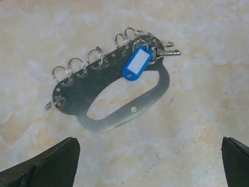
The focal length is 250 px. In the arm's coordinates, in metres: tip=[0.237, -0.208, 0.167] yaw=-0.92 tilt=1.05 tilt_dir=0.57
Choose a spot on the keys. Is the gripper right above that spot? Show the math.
Keys: at (137, 64)
Going straight down, the gripper lands at: (131, 150)
Error right in the image ≈ 0.006 m
Error up in the image ≈ 0.104 m
Image right, in the arm's axes = (cos(yaw), sin(yaw)) = (cos(-0.92), sin(-0.92)) = (0.606, -0.796)
Image up, in the arm's axes = (-sin(yaw), cos(yaw)) = (0.796, 0.606)
Move = error right · image right + error up · image up = 0.006 · (0.606, -0.796) + 0.104 · (0.796, 0.606) = (0.086, 0.058) m
Goal = tip + move = (0.237, -0.208) + (0.086, 0.058) = (0.323, -0.150) m
Distance to move = √(0.086² + 0.058²) = 0.104 m
Lined up (within 0.02 m)? 0.104 ≥ 0.02, so no
